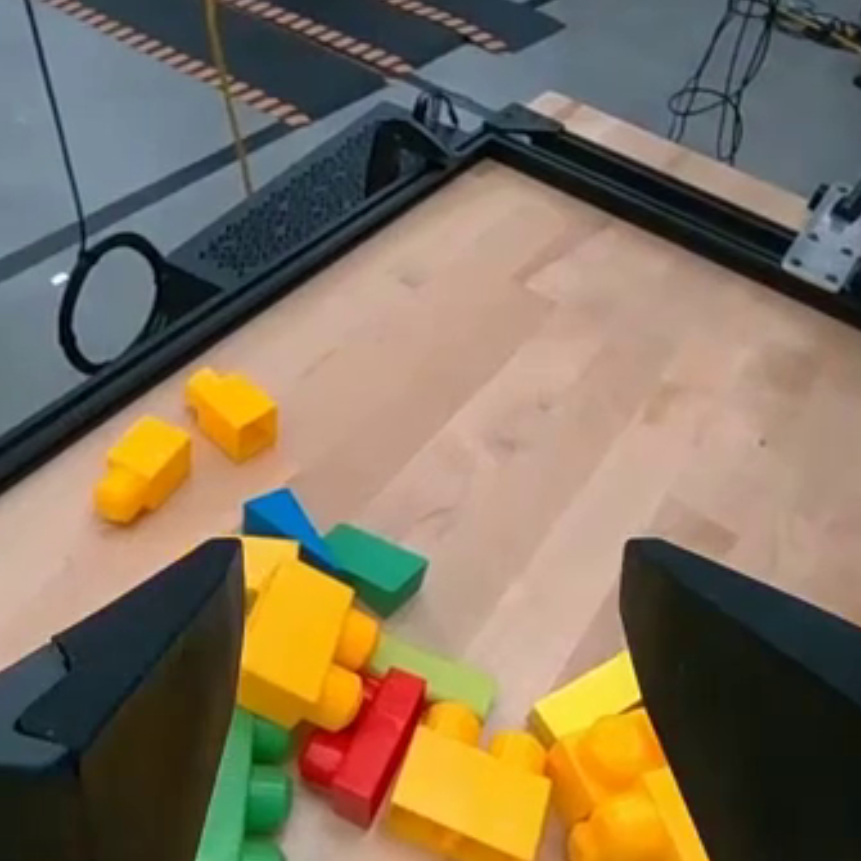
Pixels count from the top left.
- Scanning the image column by column from right to left, which do you reach first, the small yellow block seen at 237,415 or the long green brick seen at 456,682?
- The long green brick
- If this image were spun half a turn, would the gripper appear right of the small yellow block seen at 237,415?
- No
